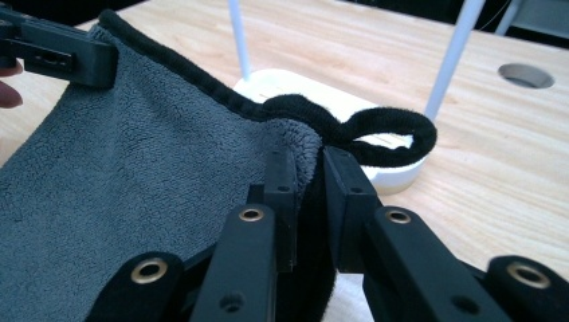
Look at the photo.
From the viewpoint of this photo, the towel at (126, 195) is 13.6 centimeters away.
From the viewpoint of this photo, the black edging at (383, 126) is 9.4 centimeters away.
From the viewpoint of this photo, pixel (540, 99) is 27.6 centimeters away.
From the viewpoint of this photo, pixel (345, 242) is 7.8 centimeters away.
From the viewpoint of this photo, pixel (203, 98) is 13.8 centimeters away.
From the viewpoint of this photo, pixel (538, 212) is 19.2 centimeters away.
